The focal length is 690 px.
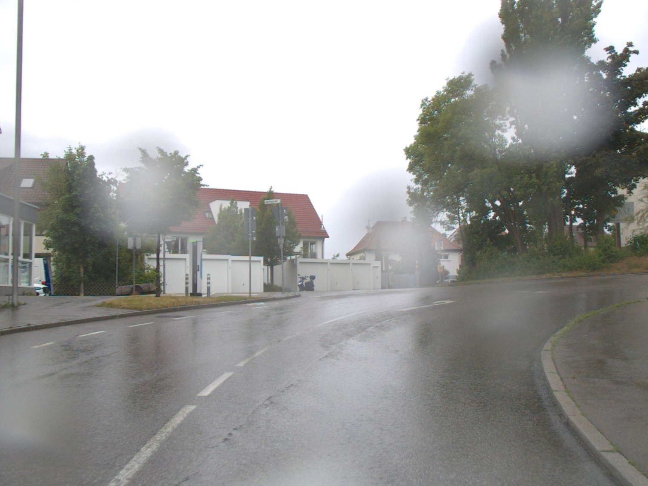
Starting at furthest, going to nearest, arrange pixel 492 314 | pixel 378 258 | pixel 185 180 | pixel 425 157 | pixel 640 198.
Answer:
pixel 378 258 → pixel 425 157 → pixel 185 180 → pixel 492 314 → pixel 640 198

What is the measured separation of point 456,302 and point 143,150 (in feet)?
35.5

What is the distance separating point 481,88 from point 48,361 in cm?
3985

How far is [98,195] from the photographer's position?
38949 mm

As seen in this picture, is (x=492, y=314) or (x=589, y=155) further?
(x=589, y=155)

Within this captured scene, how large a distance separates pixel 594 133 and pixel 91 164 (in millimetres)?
28757

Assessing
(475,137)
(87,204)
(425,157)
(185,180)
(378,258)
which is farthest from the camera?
(378,258)

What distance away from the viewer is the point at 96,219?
37.9m

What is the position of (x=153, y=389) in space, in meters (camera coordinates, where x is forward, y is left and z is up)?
(7.43, 1.84, -1.50)

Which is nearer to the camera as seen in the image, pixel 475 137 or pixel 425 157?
pixel 475 137

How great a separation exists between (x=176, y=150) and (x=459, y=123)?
928 inches

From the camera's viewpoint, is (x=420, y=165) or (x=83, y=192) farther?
(x=420, y=165)

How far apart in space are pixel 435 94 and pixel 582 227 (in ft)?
40.4

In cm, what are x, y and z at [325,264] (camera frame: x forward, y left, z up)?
(5794, -14, -170)

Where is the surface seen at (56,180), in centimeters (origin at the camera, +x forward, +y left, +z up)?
(4300, 1675, 371)

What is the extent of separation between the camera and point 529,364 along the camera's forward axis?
929 centimetres

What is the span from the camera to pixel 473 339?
1196 cm

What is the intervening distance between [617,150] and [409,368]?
133 ft

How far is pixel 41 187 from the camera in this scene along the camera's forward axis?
49.0 meters

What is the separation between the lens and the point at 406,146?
157ft

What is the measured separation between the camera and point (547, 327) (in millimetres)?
13478

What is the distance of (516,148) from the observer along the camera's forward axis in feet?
139

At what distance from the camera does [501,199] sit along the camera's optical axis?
46.3 metres
